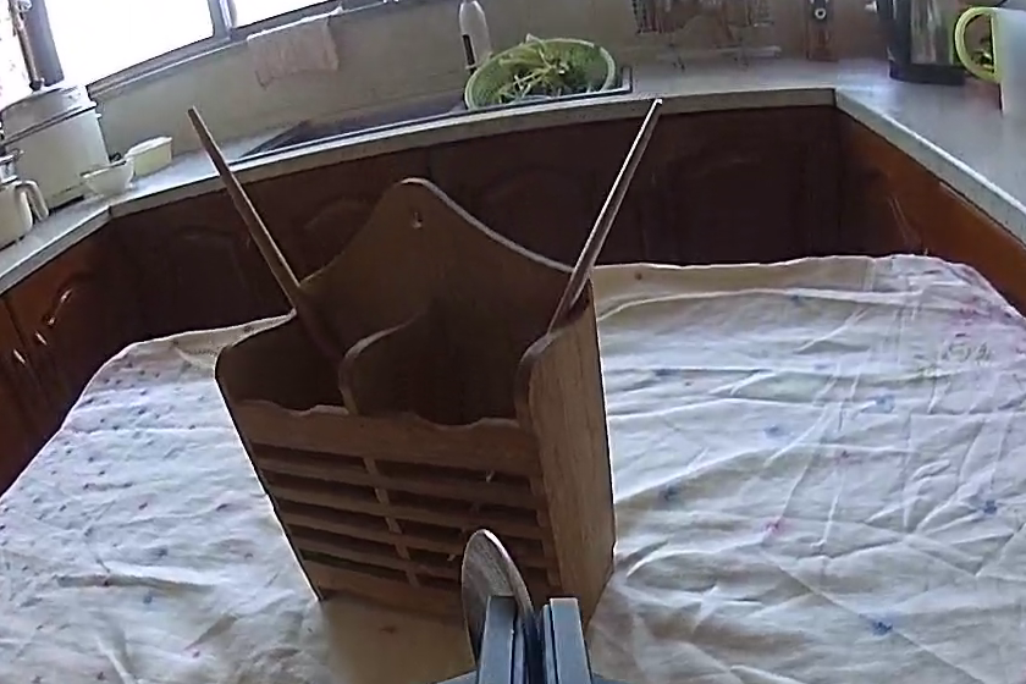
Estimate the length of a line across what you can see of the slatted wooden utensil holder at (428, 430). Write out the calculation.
True size ~ 18.9 cm
Edge pixels: (399, 184), (425, 612)
Apparent size = sqrt((425 - 399)**2 + (612 - 184)**2) = 429 px
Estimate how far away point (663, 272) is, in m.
0.57
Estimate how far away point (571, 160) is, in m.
1.23
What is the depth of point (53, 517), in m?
0.47
